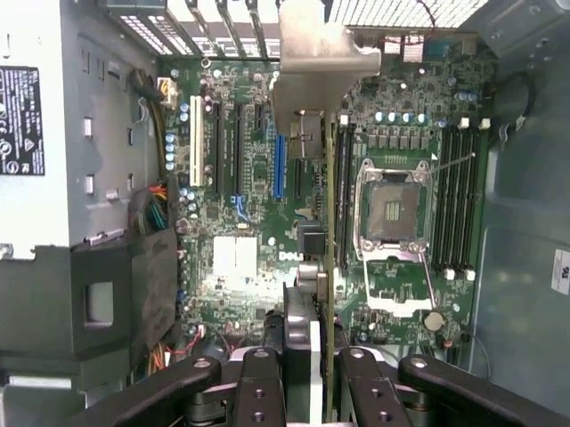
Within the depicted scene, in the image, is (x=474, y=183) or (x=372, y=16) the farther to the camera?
(x=474, y=183)

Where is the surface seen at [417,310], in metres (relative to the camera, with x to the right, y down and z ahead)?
(0.139, 0.098, 0.364)

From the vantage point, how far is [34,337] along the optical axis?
223 mm

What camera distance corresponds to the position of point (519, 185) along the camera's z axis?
0.979 feet

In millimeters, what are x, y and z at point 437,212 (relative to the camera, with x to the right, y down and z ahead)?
(154, -5, 351)

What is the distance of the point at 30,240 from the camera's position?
0.22 metres

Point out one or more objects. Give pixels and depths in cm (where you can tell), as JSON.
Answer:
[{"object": "motherboard", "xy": [241, 178], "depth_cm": 35.1}, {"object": "silver end bracket", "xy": [322, 67]}, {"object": "gpu", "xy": [330, 240]}, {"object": "white tag", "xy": [561, 270], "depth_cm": 24.7}, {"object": "processor socket", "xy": [393, 208], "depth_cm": 35.2}, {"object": "black power-supply label", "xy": [18, 116], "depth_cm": 20.8}]

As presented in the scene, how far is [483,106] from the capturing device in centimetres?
33.9

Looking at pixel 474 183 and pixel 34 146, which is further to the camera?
pixel 474 183

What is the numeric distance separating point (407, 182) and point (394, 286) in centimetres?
10.8

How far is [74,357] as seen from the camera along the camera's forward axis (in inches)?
8.96

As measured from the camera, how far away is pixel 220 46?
310 millimetres

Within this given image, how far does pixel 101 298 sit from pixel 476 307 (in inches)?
13.62

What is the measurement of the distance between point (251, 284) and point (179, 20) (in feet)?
0.81

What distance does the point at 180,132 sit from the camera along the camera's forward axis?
1.144ft

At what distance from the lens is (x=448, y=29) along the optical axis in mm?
300

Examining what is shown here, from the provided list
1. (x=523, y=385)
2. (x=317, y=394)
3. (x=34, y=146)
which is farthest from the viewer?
(x=523, y=385)

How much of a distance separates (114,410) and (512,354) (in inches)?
12.96
